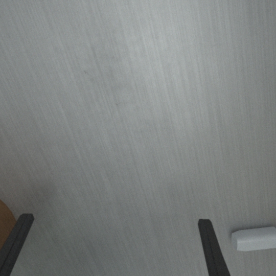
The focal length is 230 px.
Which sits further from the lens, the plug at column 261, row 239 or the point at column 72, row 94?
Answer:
The plug at column 261, row 239.
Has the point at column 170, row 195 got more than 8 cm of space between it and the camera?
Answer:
Yes.
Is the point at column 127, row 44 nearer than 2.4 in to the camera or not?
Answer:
No.
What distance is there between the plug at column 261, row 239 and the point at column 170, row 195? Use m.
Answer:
About 0.07 m.
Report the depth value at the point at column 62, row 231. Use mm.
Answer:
About 166 mm.
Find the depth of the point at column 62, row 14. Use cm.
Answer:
About 12 cm.
